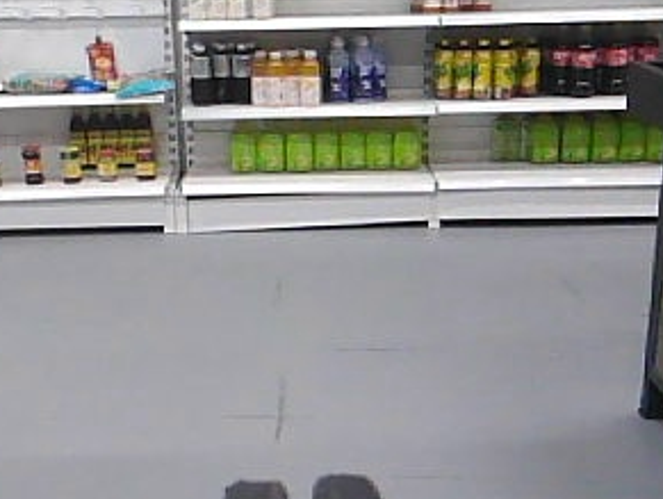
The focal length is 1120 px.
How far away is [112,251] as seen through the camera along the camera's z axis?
3.714 metres

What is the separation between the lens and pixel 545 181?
155.21 inches

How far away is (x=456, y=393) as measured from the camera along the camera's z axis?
257.9 cm

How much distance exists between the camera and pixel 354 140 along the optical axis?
13.274 ft

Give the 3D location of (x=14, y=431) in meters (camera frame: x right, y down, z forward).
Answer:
(-0.682, 0.393, 2.391)

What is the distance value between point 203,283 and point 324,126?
93.3 cm

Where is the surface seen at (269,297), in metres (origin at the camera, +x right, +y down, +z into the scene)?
(-0.181, 0.139, 3.243)

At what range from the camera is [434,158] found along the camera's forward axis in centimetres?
420.0

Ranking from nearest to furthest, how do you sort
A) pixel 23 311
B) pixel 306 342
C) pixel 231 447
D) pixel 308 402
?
1. pixel 231 447
2. pixel 308 402
3. pixel 306 342
4. pixel 23 311

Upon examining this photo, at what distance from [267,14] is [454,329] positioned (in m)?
1.404

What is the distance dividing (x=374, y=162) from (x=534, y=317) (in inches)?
47.36

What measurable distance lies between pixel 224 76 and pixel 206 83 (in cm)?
6.8

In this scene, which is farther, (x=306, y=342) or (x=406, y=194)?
(x=406, y=194)

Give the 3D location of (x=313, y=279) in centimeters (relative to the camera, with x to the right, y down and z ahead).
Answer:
(-5.8, 9.0, 340.0)

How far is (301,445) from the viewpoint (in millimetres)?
2325

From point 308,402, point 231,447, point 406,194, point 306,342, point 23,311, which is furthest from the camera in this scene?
point 406,194

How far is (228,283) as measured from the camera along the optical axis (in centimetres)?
336.2

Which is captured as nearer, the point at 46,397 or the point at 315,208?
the point at 46,397

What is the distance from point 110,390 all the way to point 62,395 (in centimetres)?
10.9

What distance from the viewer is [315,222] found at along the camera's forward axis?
12.912ft

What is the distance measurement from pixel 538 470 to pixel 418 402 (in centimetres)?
38.8

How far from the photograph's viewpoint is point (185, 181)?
3991mm

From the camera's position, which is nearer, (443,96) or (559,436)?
(559,436)
